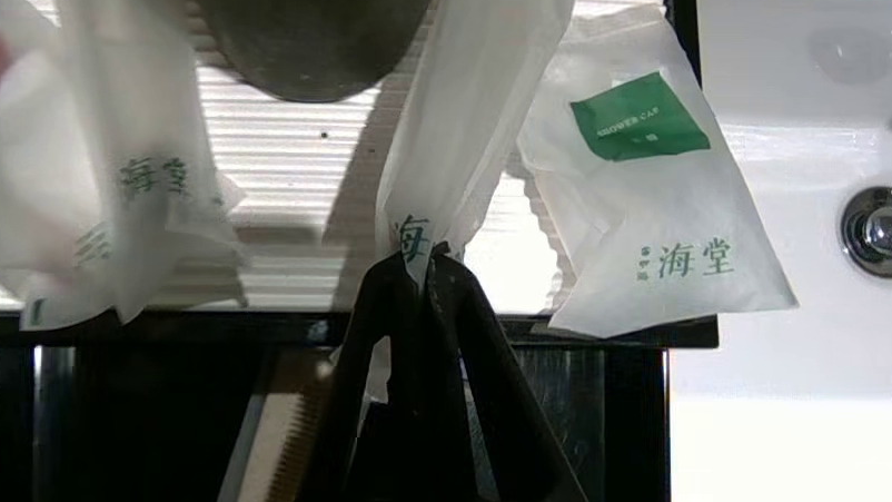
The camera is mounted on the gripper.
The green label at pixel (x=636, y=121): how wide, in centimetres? 2.7 cm
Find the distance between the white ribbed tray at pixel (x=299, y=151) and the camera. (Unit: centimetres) 19.8 cm
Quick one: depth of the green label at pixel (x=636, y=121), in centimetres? 19.1 cm
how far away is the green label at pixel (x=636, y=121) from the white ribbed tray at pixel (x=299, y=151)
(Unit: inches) 3.6 in
